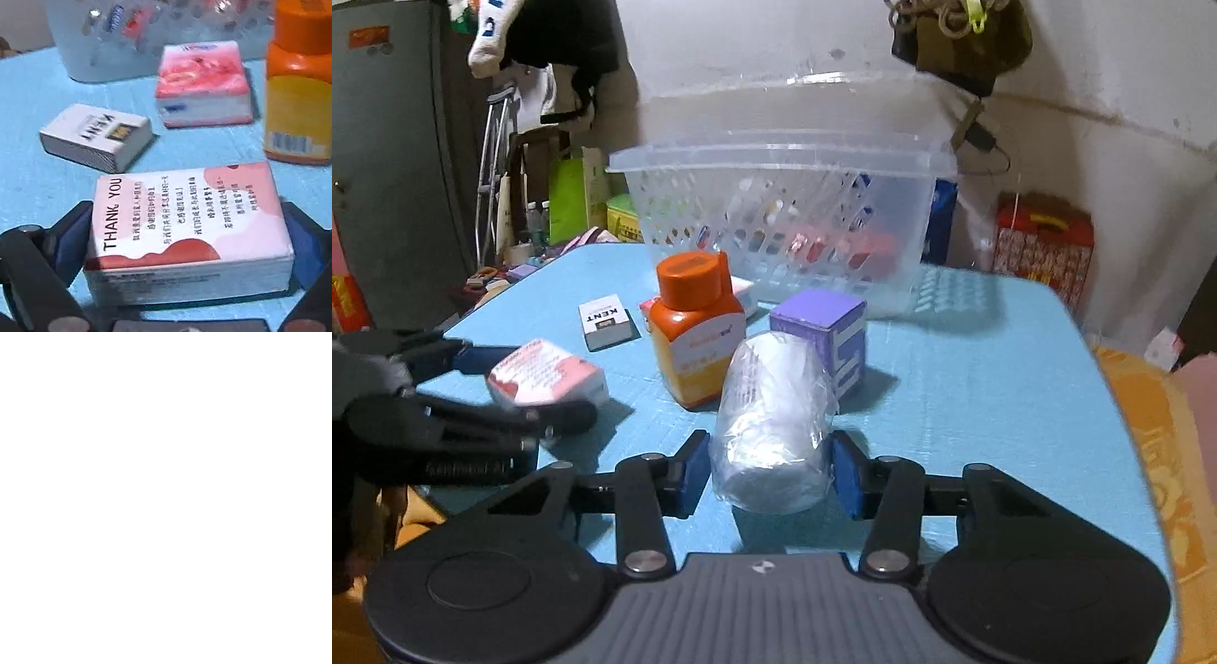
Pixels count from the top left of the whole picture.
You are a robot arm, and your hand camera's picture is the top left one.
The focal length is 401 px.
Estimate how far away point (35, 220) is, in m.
0.181
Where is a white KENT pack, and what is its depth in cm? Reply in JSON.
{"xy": [95, 138], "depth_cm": 21.1}
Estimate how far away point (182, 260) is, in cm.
11.7
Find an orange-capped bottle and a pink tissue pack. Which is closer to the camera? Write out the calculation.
Orange-capped bottle: at (302, 81), depth ≈ 17.1 cm
Pink tissue pack: at (205, 84), depth ≈ 22.4 cm
Compare the depths: 17.1 < 22.4
Closer to the camera: orange-capped bottle
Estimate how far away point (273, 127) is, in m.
0.191
